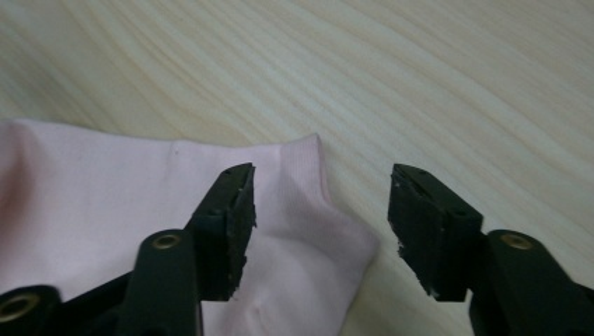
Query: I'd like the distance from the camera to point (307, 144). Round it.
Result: around 5 in
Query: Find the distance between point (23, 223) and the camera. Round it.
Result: around 5 in
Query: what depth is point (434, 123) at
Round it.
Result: around 6 in
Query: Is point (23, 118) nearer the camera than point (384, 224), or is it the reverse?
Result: point (384, 224)
